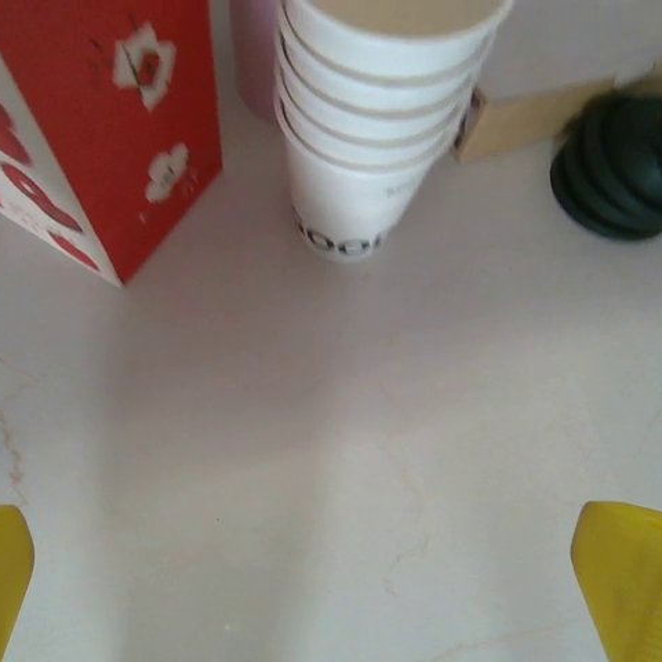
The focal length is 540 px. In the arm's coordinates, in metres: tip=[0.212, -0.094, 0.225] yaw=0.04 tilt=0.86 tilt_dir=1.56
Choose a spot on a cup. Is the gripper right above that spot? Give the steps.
Cup: pixel (378, 40)
Going straight down, the gripper lands at: (280, 554)
Offset right in the picture ≈ 0.030 m
Offset up in the picture ≈ 0.154 m
Picture right, in the arm's axes = (cos(yaw), sin(yaw)) = (cos(0.04), sin(0.04)) = (0.999, 0.040)
Picture up, in the arm's axes = (-sin(yaw), cos(yaw)) = (-0.040, 0.999)
Move = offset right × picture right + offset up × picture up = 0.030 × (0.999, 0.040) + 0.154 × (-0.040, 0.999) = (0.024, 0.155) m
New position = tip + move = (0.212, -0.094) + (0.024, 0.155) = (0.236, 0.061) m
Length of the move = √(0.024² + 0.155²) = 0.157 m
Lined up (within 0.02 m)? 0.157 ≥ 0.02, so no
